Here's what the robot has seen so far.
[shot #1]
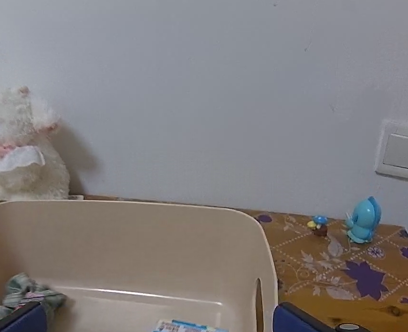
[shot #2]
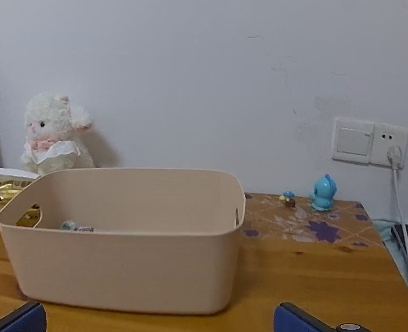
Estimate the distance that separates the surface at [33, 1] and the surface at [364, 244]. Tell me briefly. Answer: 85.3 cm or so.
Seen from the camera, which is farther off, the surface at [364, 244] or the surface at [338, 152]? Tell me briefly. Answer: The surface at [338, 152] is farther.
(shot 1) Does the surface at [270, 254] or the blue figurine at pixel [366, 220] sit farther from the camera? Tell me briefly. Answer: The more distant is the blue figurine at pixel [366, 220].
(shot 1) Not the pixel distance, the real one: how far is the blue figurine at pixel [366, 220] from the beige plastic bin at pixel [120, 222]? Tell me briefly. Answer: Around 35.5 cm.
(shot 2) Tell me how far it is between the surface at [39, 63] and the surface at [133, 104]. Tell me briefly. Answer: I get 25.0 cm.
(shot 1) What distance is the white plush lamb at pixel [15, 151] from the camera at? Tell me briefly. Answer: Estimated at 48.1 cm.
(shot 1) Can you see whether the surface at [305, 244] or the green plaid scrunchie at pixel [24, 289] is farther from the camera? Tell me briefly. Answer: the surface at [305, 244]
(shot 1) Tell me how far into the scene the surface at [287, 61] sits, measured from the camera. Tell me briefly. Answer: Looks like 50.4 cm.
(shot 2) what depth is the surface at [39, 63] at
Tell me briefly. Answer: That's 74.2 cm.
